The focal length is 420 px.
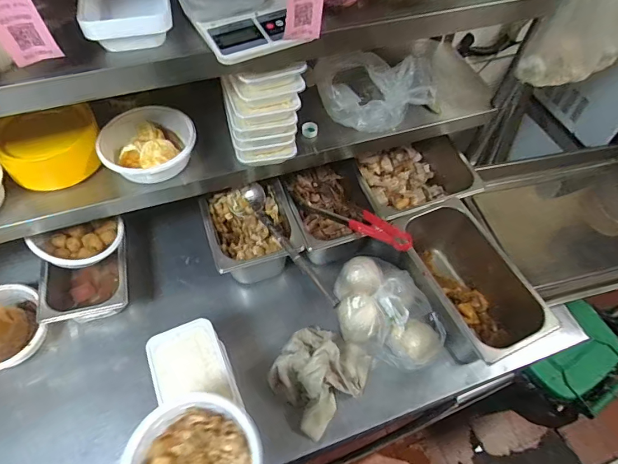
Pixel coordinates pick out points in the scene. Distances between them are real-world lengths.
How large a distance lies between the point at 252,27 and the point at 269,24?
0.03m

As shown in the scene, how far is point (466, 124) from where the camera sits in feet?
3.18

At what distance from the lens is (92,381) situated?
2.614 feet

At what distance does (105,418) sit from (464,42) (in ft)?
3.72

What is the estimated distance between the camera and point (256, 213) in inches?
35.52

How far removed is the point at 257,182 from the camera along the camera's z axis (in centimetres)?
92.9

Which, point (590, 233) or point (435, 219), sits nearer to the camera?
point (435, 219)

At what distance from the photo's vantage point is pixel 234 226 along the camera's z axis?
923 mm

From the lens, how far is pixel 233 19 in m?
0.58

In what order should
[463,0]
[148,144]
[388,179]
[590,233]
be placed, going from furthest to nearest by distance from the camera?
1. [590,233]
2. [388,179]
3. [148,144]
4. [463,0]

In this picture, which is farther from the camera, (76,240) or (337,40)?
(337,40)

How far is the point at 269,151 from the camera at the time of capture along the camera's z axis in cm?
77.9

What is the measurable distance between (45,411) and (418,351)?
71.3cm

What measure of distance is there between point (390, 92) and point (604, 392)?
1.13 metres

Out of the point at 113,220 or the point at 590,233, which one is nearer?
the point at 113,220

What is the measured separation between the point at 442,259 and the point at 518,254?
1.882 ft

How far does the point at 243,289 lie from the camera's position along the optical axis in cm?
92.6

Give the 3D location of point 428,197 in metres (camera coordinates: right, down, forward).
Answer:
(0.294, -0.085, 1.029)

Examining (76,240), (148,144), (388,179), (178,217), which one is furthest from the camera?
(388,179)

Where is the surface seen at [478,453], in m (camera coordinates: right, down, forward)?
(0.620, 0.810, 1.529)

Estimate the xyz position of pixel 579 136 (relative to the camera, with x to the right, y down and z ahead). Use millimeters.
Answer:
(839, -296, 1296)

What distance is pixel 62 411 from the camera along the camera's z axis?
2.547ft

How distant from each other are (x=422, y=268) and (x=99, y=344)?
66.1 cm
